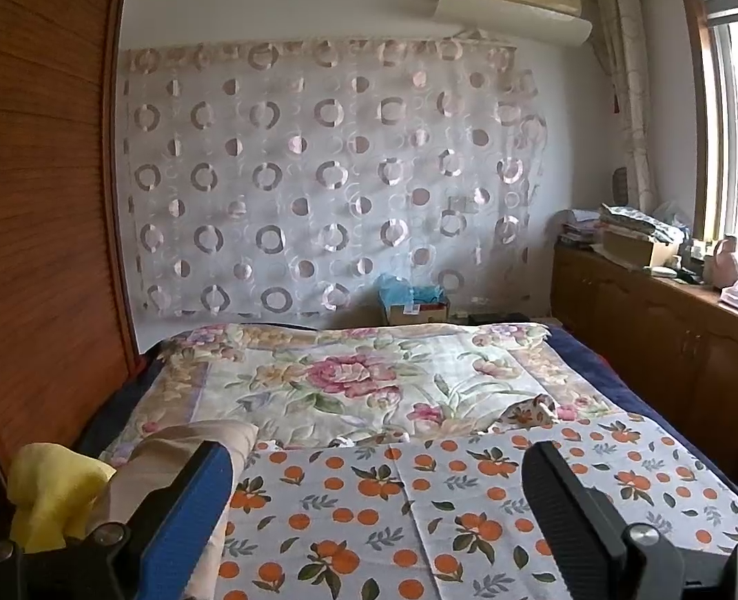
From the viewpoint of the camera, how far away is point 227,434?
422 millimetres

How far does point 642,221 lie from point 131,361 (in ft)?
6.681

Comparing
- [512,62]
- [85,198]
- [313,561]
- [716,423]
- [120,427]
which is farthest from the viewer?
[512,62]

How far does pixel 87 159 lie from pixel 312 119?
1204 mm

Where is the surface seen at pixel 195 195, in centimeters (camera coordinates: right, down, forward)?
(-85.1, -52.6, 193.6)

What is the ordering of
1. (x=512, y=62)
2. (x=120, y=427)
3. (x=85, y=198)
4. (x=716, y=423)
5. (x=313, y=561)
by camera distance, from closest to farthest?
(x=313, y=561), (x=120, y=427), (x=85, y=198), (x=716, y=423), (x=512, y=62)

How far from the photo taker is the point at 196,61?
175.7 cm

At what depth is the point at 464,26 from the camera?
1.860 m

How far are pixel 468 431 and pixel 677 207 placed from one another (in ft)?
5.683

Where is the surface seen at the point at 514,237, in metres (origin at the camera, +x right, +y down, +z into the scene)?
(0.776, -0.344, 2.182)

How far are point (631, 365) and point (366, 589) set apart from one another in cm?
176.7

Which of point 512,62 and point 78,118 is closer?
point 78,118

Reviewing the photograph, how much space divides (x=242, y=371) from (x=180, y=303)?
1.067 meters

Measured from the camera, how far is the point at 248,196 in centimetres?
197.5

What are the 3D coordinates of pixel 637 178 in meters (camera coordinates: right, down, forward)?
(1.394, -0.671, 1.846)

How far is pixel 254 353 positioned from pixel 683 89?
7.510 feet

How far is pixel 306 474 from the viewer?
40.8cm

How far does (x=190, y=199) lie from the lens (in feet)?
6.362

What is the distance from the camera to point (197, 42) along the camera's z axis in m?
1.737

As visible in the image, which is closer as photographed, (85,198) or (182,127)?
(85,198)

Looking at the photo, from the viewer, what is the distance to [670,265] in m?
1.558

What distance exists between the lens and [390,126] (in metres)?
1.970

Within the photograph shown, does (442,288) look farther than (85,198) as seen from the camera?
Yes
